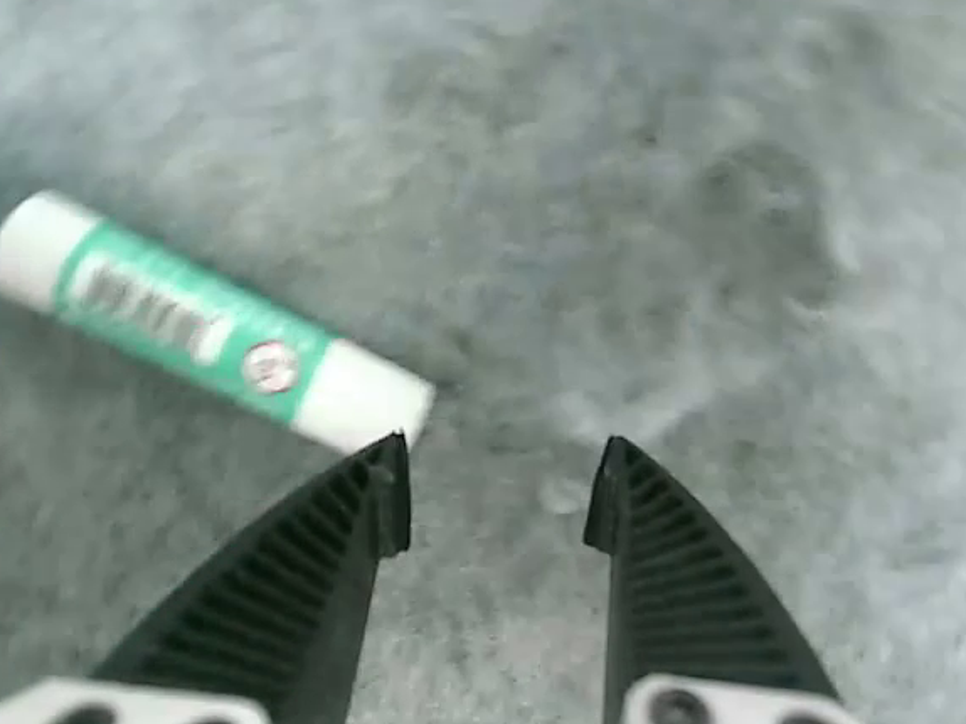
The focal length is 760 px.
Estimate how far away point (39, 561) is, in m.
0.162
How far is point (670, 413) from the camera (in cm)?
16.6
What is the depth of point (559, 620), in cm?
17.5
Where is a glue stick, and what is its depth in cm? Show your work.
Pixel: (201, 335)
Endpoints: (185, 377), (232, 284)
Span in the image = sqrt((232 - 185)^2 + (377 - 284)^2) = 104 px
Actual span: about 2.0 cm
Distance = focal length * actual span / span in the image = 760 * 2.0 / 104 = 14.6 cm
